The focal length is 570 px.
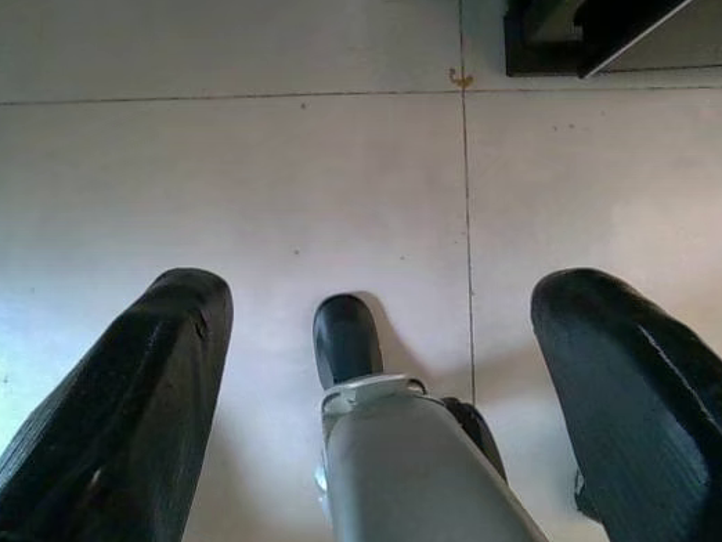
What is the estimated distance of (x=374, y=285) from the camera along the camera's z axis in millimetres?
633

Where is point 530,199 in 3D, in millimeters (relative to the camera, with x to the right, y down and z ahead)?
(192, -81, 639)

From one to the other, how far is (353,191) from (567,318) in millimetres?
544

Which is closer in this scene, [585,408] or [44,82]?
[585,408]

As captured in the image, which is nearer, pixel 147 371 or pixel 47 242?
pixel 147 371

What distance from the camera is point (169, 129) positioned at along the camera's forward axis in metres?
0.606

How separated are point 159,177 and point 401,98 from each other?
28.2 cm

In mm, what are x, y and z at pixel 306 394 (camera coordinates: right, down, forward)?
(-62, 138, 632)

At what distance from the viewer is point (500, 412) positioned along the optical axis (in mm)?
644

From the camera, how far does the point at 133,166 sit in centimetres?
60.6

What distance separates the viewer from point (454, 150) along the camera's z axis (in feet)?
2.074

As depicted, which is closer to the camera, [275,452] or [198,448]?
[198,448]

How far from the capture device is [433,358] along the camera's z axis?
639mm

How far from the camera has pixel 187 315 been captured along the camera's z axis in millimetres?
79

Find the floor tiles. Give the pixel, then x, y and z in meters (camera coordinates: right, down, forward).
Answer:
(177, 169), at (-0.202, -0.112, 0.610)

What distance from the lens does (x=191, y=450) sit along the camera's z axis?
0.082 metres

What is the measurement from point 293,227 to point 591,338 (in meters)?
0.554

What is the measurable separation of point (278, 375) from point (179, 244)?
18.3 centimetres
